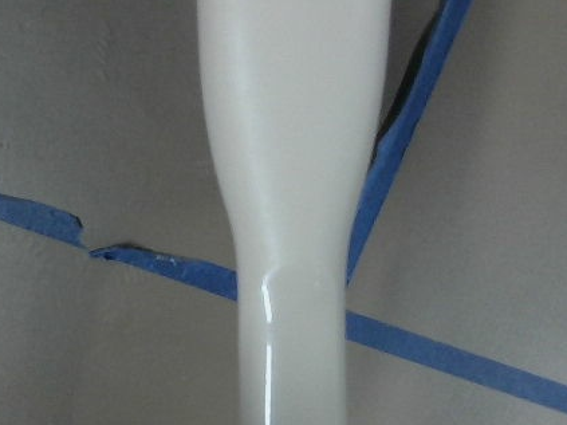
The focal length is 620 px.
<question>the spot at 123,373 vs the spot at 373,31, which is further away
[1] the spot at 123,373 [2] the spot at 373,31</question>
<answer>1</answer>
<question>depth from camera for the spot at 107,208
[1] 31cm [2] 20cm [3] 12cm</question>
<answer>2</answer>
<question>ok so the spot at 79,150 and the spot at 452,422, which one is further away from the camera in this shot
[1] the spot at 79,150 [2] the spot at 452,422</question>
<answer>2</answer>
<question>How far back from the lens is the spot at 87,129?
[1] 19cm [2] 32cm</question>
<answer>1</answer>
